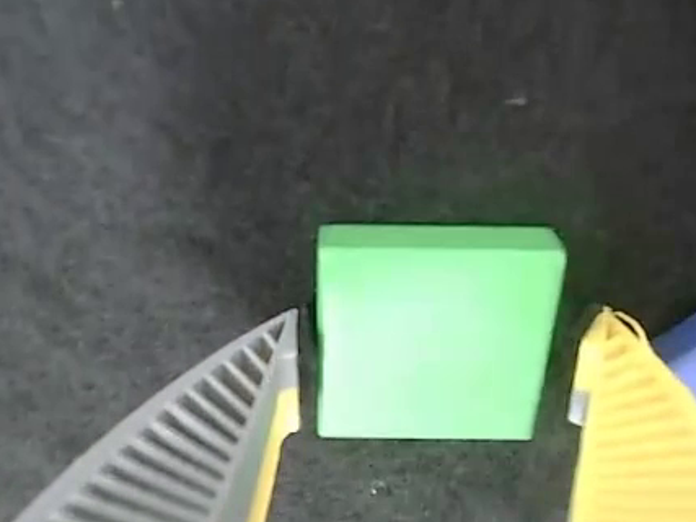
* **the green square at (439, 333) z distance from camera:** 0.121 metres.
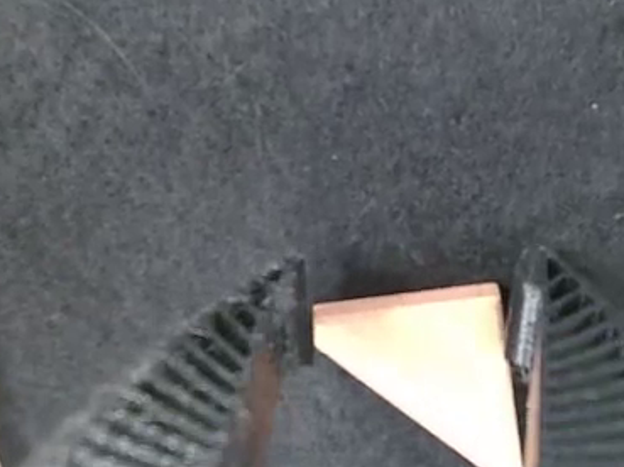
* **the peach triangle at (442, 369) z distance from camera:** 0.128 metres.
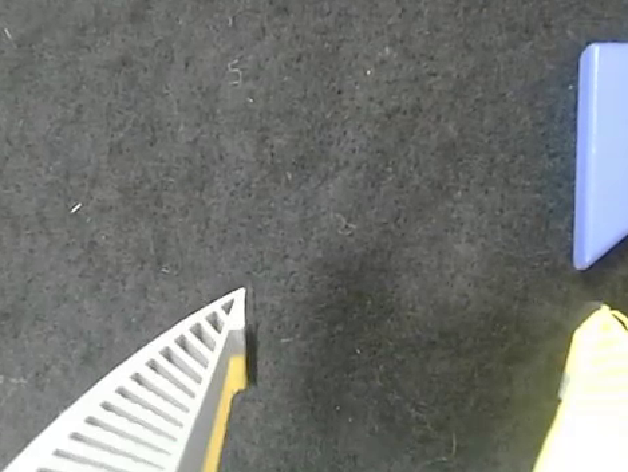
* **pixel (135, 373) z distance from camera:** 0.101 metres.
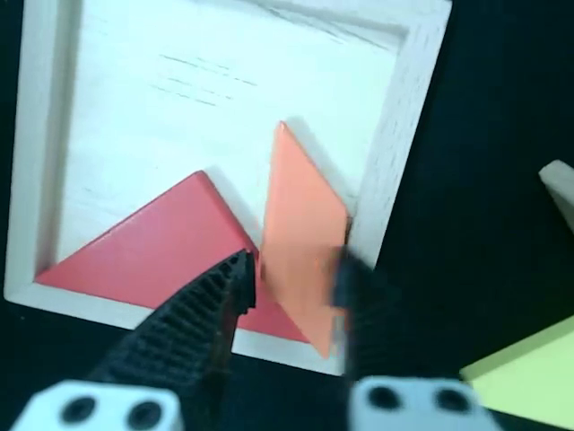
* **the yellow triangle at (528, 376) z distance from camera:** 0.145 metres.
